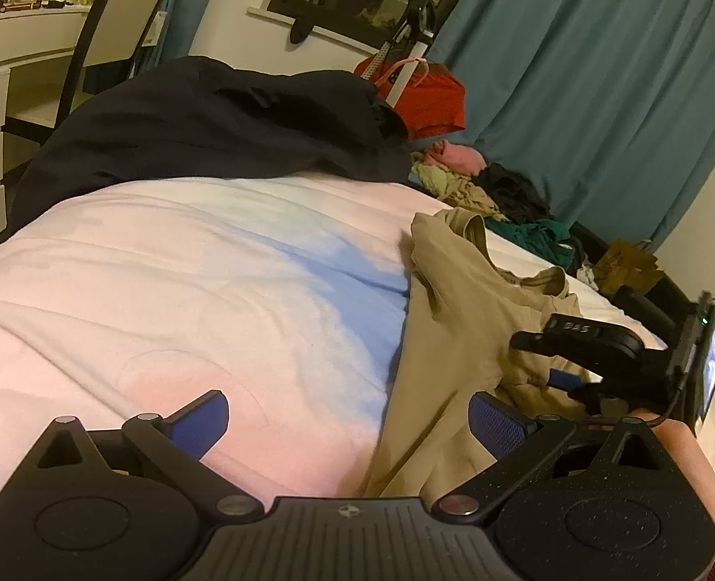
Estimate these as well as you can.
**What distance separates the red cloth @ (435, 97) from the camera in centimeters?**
111.3 centimetres.

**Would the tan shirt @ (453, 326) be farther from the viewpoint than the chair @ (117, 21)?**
No.

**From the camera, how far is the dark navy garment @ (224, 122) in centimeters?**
35.8 centimetres.

